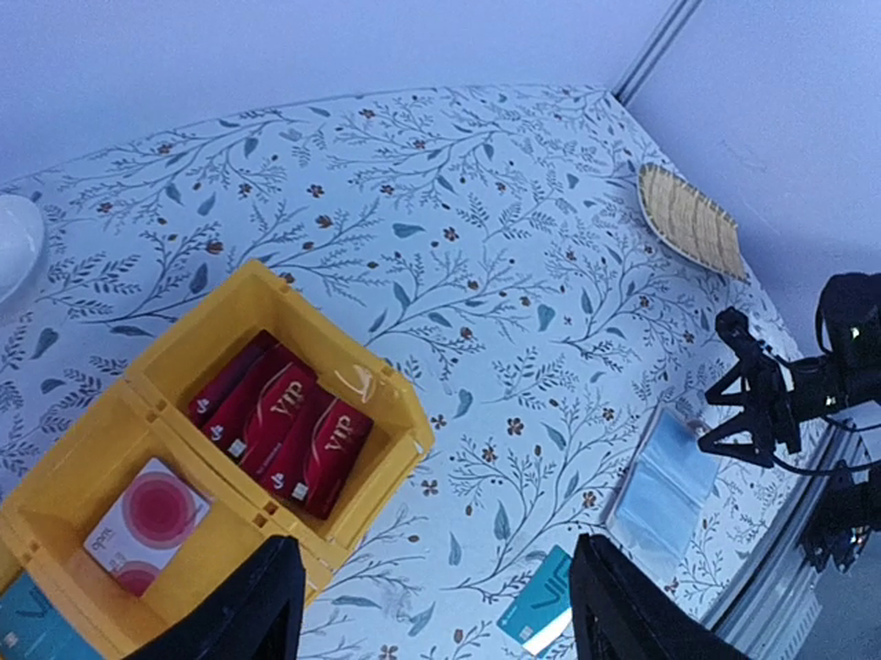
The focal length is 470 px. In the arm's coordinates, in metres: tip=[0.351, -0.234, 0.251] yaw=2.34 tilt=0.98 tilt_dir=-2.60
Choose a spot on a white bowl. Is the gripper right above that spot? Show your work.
White bowl: at (29, 237)
Spot straight below the gripper: (335, 556)
Offset right in the image ~ -0.268 m
Offset up in the image ~ 0.184 m
Image right, in the arm's axes = (cos(yaw), sin(yaw)) = (cos(2.34), sin(2.34)) = (-0.696, 0.718)
Image up, in the arm's axes = (-sin(yaw), cos(yaw)) = (-0.718, -0.696)
Move = offset right * image right + offset up * image up = -0.268 * (-0.696, 0.718) + 0.184 * (-0.718, -0.696) = (0.054, -0.320) m
Target = tip + move = (0.351, -0.234) + (0.054, -0.320) = (0.405, -0.554) m
Length of the move = sqrt(0.054**2 + (-0.320)**2) = 0.325 m
Lined up (within 0.02 m)? 0.325 >= 0.02, so no
